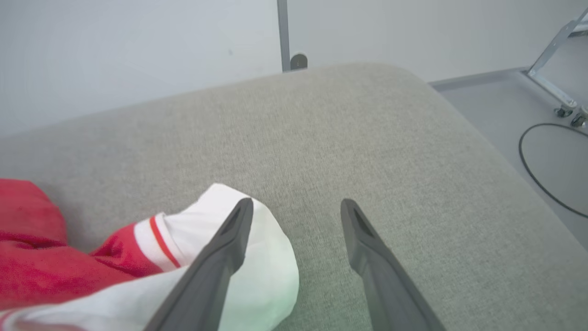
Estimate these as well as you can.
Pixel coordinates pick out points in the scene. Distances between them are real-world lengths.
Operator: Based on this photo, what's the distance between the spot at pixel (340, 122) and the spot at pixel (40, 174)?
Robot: 12.1 inches
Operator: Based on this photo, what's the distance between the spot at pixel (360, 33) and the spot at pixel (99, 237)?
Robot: 23.3 inches
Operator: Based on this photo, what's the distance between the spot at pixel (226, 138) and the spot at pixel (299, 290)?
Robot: 6.2 inches
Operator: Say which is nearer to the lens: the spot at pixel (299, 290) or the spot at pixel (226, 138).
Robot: the spot at pixel (299, 290)
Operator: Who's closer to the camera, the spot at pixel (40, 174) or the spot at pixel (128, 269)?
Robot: the spot at pixel (128, 269)
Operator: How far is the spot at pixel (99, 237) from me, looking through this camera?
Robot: 6.6 inches
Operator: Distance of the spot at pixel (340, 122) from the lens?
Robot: 9.9 inches
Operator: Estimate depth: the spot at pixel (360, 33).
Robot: 20.7 inches
